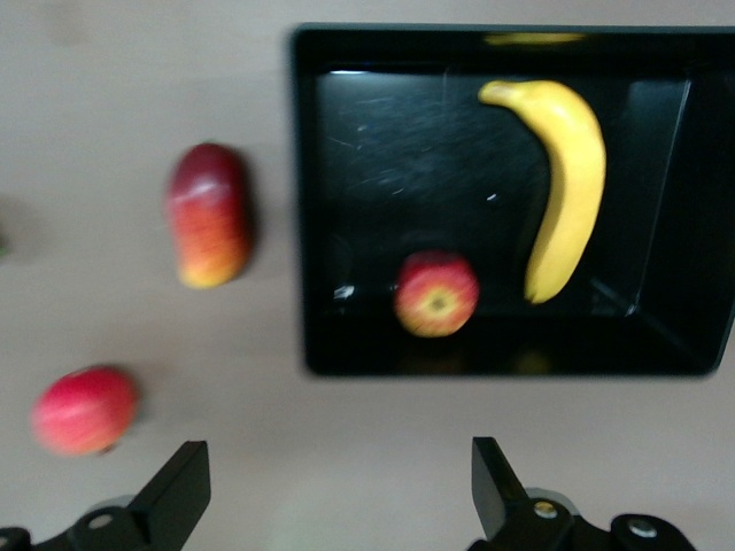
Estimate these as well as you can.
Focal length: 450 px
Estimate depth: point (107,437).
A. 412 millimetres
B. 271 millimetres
A
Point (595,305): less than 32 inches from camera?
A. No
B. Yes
B
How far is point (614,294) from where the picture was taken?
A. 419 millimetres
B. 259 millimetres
A
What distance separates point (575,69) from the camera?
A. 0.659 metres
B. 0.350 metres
B
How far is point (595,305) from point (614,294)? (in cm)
2.0 centimetres
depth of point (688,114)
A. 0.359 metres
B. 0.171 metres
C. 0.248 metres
A
